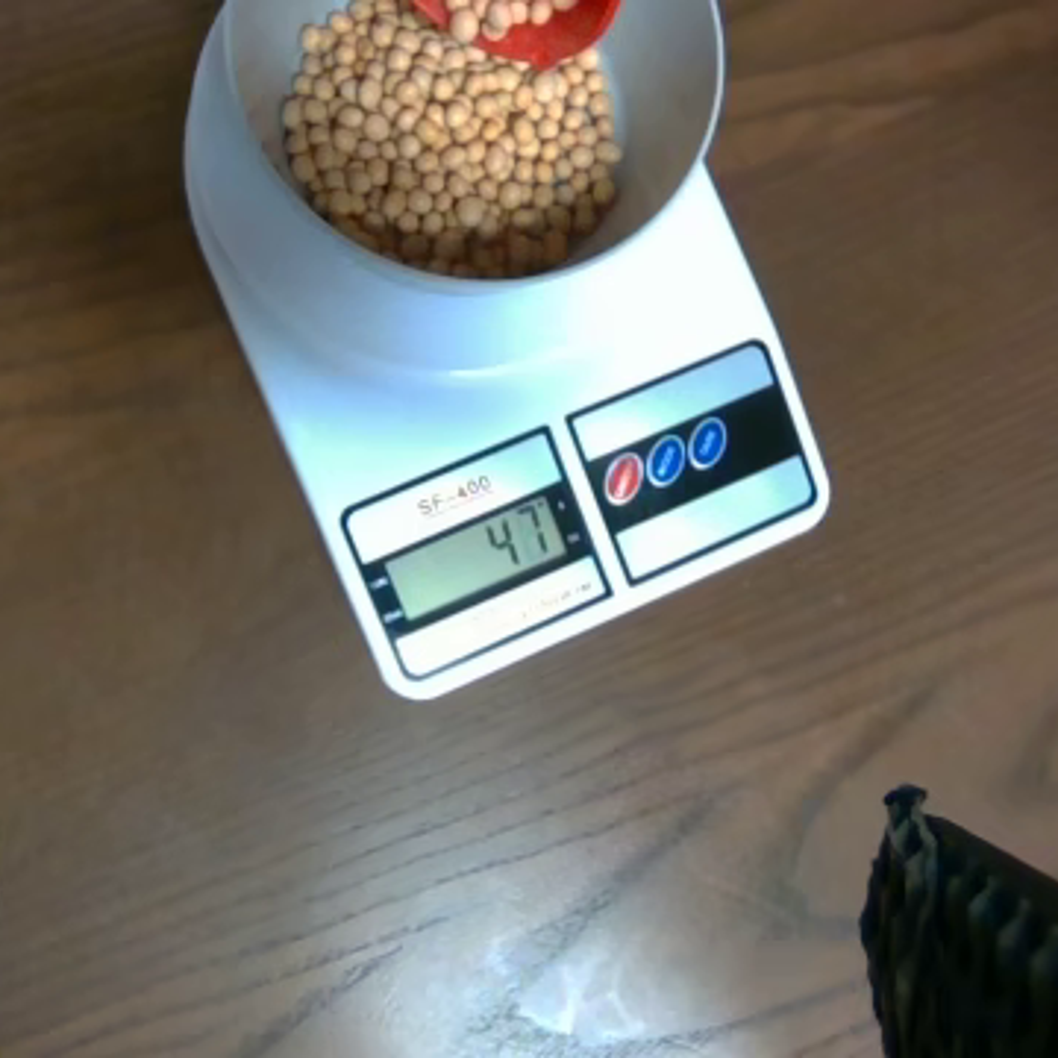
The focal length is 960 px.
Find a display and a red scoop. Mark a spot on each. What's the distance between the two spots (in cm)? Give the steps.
Display: pixel (506, 542), depth ~ 28.6 cm
Red scoop: pixel (539, 45), depth ~ 22.0 cm
Gap in the image plane ~ 11.6 cm
Depth gap = 28.6 - 22.0 = 6.6 cm
Straight-line distance = sqrt(gap in the image plane**2 + depth gap**2) = sqrt(11.6**2 + 6.6**2) = 13.3 cm
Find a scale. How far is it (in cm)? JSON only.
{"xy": [548, 430], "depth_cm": 28.5}
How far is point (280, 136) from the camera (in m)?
0.25
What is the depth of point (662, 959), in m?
0.30
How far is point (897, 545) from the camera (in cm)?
31.7
